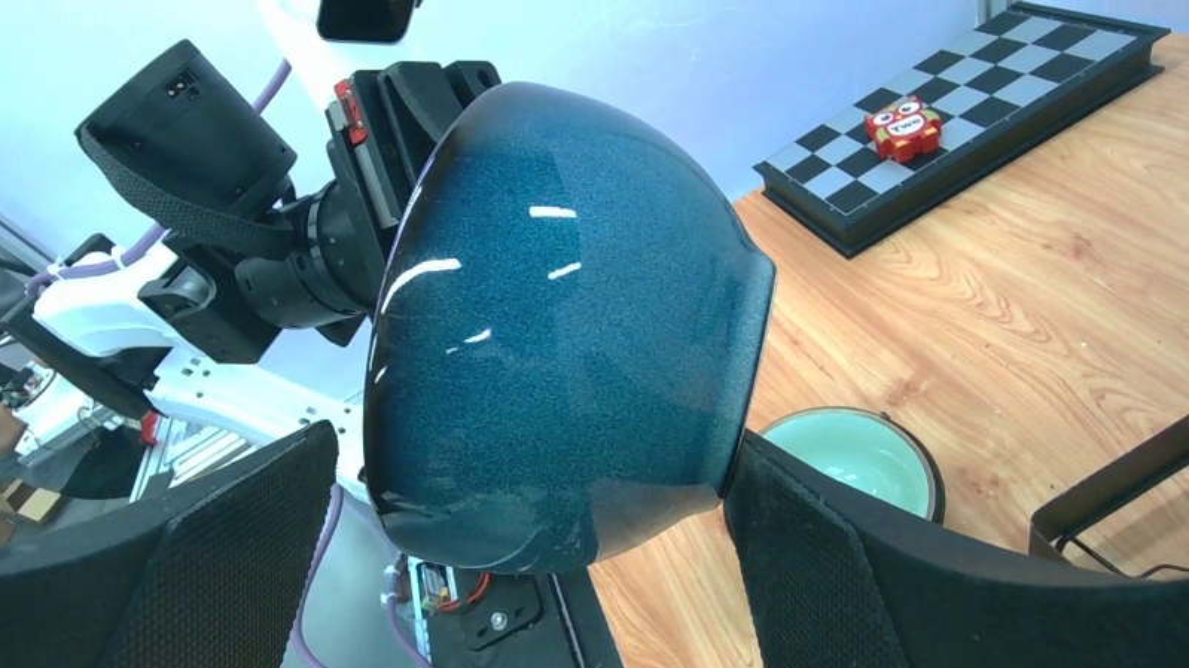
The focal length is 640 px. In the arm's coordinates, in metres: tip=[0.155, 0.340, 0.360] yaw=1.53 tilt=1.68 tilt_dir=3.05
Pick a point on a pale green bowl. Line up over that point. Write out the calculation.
Pale green bowl: at (848, 442)
Going straight down, the gripper lands: below the image
Error right in the image ≈ 0.087 m
Error up in the image ≈ 0.173 m
Image right, in the arm's axes = (cos(yaw), sin(yaw)) = (cos(1.53), sin(1.53)) = (0.041, 0.999)
Image up, in the arm's axes = (-sin(yaw), cos(yaw)) = (-0.999, 0.041)
Move = error right × image right + error up × image up = 0.087 × (0.041, 0.999) + 0.173 × (-0.999, 0.041) = (-0.169, 0.094) m
Target = tip + move = (0.155, 0.340) + (-0.169, 0.094) = (-0.014, 0.434) m
Length of the move = √((-0.169)² + 0.094²) = 0.193 m
Lined up before moving (within 0.02 m)? 0.193 ≥ 0.02, so no
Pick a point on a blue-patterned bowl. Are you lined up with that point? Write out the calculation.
Blue-patterned bowl: at (578, 293)
Going straight down, the gripper lands: below the image
Error right in the image ≈ 0.030 m
Error up in the image ≈ -0.009 m (as if seen from straight overhead; perspective puts the point's pixel above the landing spot)
Image right, in the arm's axes = (cos(yaw), sin(yaw)) = (cos(1.53), sin(1.53)) = (0.041, 0.999)
Image up, in the arm's axes = (-sin(yaw), cos(yaw)) = (-0.999, 0.041)
Move = error right × image right + error up × image up = 0.030 × (0.041, 0.999) + (-0.009) × (-0.999, 0.041) = (0.010, 0.030) m
Target = tip + move = (0.155, 0.340) + (0.010, 0.030) = (0.165, 0.370) m
Length of the move = √(0.010² + 0.030²) = 0.032 m
Lined up (within 0.02 m)? 0.032 ≥ 0.02, so no
